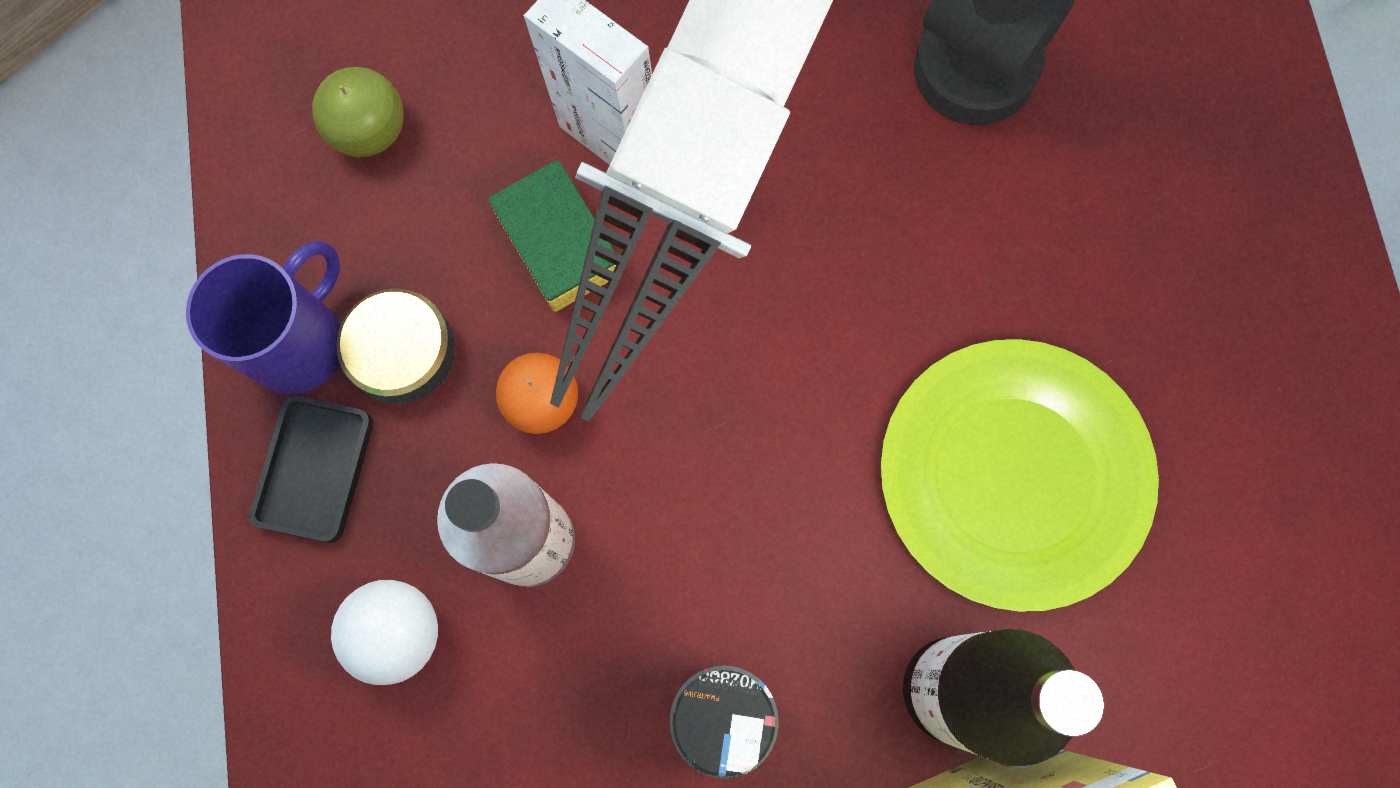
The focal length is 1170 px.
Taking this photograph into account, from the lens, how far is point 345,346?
88.6cm

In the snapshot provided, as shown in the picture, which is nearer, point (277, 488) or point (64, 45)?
point (277, 488)

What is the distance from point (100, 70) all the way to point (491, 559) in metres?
1.736

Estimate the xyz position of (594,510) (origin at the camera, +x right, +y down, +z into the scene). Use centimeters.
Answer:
(-8.0, 8.8, 88.8)

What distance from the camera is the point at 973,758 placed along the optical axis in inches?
33.04

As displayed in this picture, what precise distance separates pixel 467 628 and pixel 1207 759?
543 millimetres

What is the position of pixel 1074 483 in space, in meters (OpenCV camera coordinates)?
(0.281, 0.067, 0.878)

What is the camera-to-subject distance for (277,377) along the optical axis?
0.864 m

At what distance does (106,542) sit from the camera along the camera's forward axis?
1.854 m

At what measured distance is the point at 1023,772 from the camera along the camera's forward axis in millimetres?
713

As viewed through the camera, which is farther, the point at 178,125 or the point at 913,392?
the point at 178,125

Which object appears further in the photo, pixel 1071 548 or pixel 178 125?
pixel 178 125

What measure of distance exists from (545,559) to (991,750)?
314 mm

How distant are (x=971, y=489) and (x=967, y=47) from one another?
32.8cm

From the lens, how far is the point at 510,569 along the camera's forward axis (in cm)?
74.6

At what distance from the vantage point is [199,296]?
2.737ft

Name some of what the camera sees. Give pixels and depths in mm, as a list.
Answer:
- can [396, 346]: 885 mm

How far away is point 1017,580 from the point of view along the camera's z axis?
0.855m
